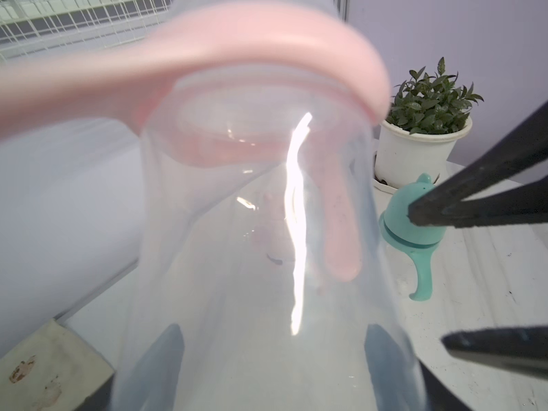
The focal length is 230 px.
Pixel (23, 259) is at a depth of 35.8 cm.
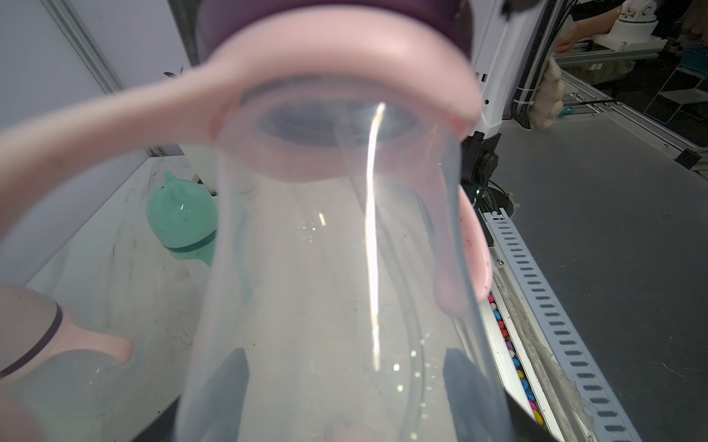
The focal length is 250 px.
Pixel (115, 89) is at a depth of 61.9 cm.
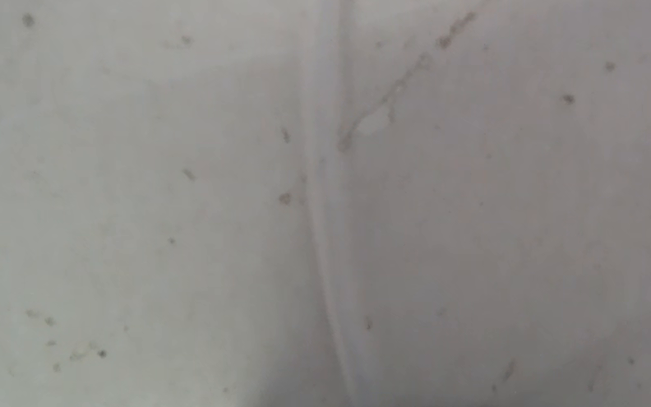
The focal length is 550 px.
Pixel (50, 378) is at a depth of 10.2 cm.
